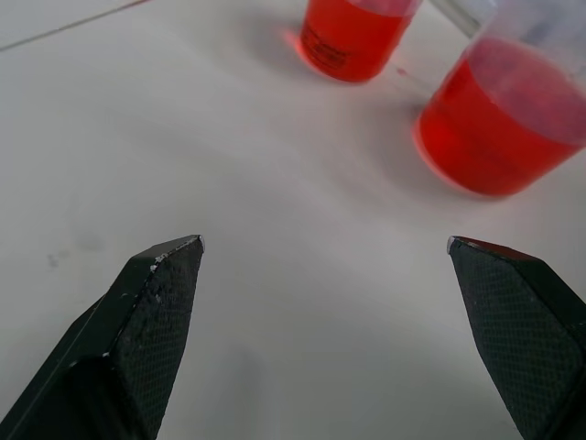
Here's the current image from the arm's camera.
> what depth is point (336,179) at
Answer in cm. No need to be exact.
20cm
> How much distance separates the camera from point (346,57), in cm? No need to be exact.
22cm
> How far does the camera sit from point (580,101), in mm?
165mm
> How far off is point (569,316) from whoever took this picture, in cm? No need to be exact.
6cm
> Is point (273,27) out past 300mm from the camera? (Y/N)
N
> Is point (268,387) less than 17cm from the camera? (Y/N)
Y
